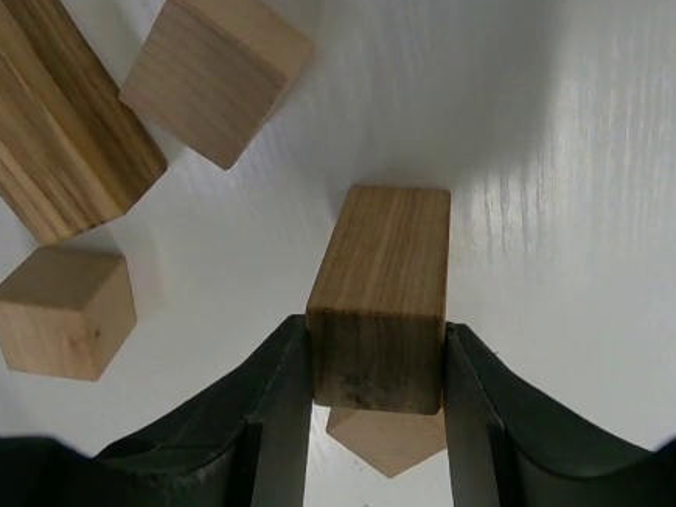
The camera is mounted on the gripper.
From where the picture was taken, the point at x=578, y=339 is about 19.6 centimetres away.
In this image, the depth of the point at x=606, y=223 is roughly 17.1 centimetres.
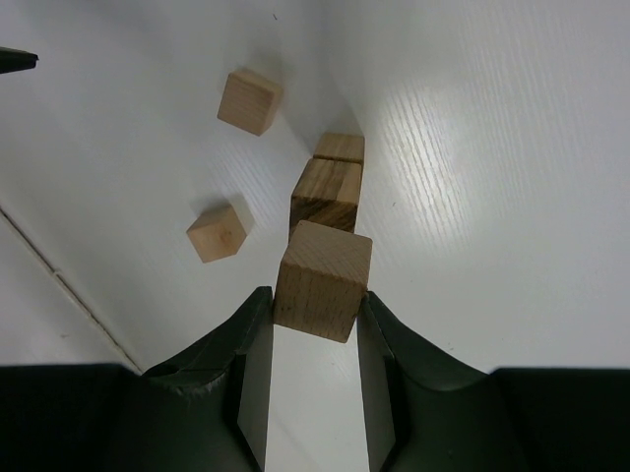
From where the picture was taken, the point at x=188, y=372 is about 7.0 centimetres away.
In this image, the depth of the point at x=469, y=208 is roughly 28.6 centimetres.
